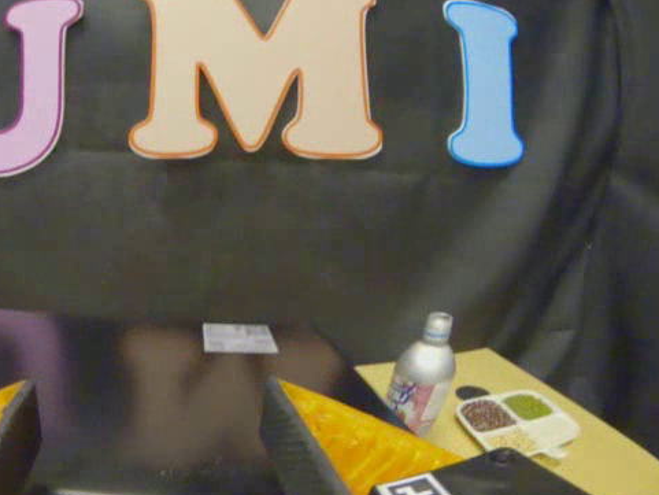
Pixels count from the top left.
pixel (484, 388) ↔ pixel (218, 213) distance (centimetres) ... 49.6
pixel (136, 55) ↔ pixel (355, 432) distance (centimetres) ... 57.3
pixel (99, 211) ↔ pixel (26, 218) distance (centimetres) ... 10.9
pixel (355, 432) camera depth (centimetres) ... 11.9
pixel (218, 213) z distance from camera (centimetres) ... 58.3
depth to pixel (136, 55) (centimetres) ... 49.8
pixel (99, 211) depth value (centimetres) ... 53.3
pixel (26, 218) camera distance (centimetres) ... 50.7
